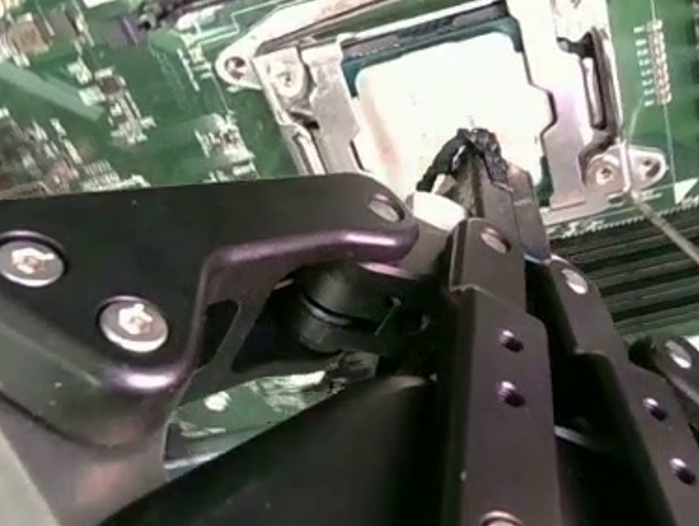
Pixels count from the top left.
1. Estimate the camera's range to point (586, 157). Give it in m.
Roughly 0.186 m.
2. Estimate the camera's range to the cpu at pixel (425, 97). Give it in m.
Roughly 0.176 m.
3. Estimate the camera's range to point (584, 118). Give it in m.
Roughly 0.176 m.
